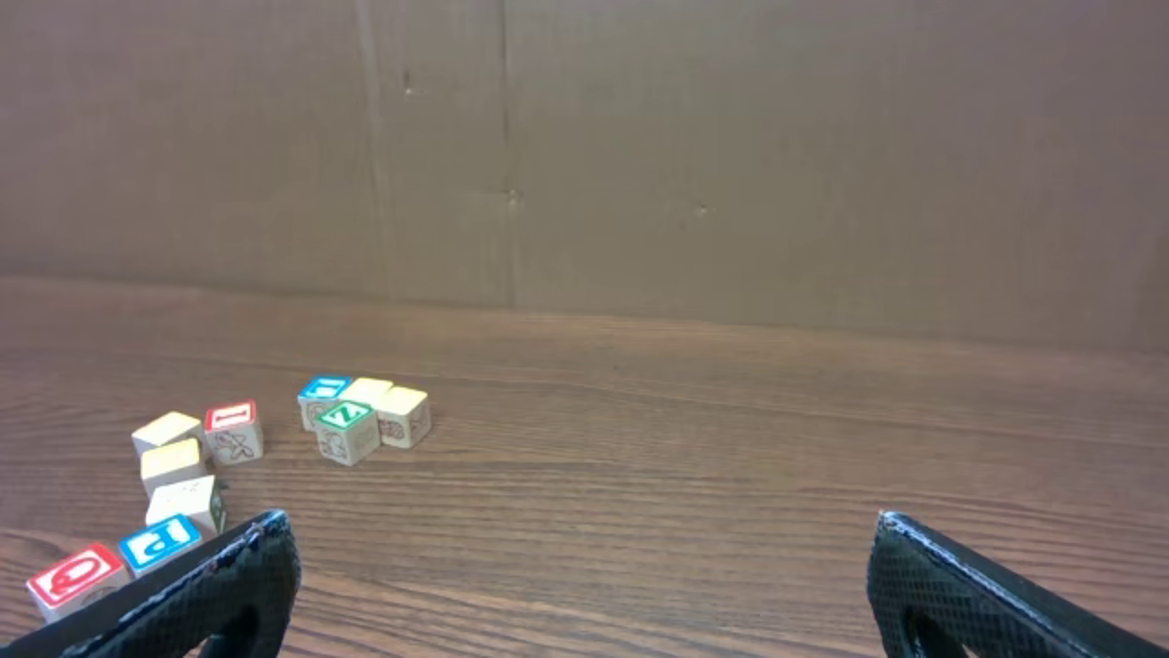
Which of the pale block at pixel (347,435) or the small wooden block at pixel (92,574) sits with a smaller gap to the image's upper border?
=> the pale block
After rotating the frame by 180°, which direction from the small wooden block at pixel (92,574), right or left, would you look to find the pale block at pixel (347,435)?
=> left
